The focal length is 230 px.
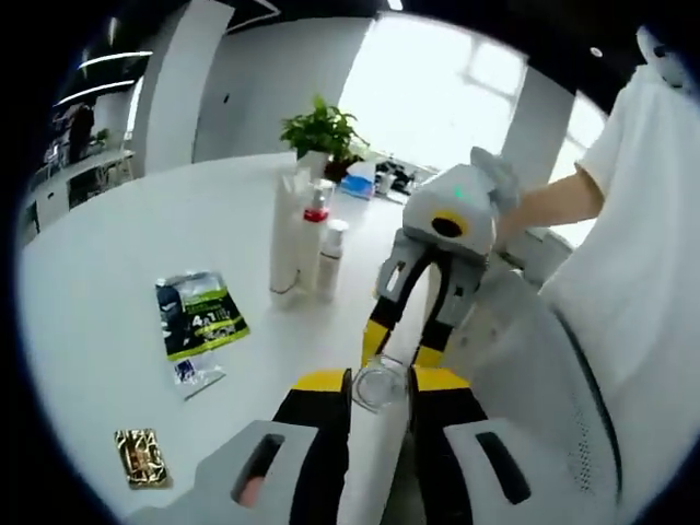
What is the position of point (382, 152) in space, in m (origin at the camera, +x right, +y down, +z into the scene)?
(0.098, -1.227, 2.211)

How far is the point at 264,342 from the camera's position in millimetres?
251

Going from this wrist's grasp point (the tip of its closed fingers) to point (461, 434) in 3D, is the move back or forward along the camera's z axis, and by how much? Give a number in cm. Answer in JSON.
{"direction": "back", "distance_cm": 7.3}

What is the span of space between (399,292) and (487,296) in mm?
168

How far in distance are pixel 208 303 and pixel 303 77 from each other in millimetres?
2745

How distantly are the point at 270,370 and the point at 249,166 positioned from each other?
1.06 metres

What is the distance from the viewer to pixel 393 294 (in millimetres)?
195

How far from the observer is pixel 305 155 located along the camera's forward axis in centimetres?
88.4

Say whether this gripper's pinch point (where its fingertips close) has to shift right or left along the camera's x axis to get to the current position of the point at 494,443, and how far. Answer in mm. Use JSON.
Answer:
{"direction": "right", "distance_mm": 37}

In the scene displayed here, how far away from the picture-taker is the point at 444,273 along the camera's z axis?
203mm

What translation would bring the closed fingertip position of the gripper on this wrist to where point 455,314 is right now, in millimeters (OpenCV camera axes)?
(71, -13, 57)

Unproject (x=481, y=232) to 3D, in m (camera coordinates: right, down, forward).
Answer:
(0.076, -0.026, 0.149)

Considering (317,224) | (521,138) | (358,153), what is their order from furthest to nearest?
1. (521,138)
2. (358,153)
3. (317,224)

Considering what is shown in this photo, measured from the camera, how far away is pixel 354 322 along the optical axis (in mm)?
333

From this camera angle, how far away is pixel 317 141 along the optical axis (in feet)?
2.77

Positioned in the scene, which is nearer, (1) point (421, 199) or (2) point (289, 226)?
(1) point (421, 199)

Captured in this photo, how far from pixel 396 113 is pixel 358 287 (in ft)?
7.49

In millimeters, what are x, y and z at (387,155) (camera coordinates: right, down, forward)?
(155, -1187, 2211)

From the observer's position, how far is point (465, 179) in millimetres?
143

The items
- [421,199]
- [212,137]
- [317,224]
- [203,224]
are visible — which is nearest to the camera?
[421,199]

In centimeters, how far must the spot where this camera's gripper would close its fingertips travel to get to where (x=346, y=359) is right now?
16.4

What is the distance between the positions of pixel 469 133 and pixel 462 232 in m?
2.41

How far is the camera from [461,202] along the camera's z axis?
139mm

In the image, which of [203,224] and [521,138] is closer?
[203,224]

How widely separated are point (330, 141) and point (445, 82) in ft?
6.06

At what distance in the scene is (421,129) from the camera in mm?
2013

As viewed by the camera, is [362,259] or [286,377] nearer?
[286,377]
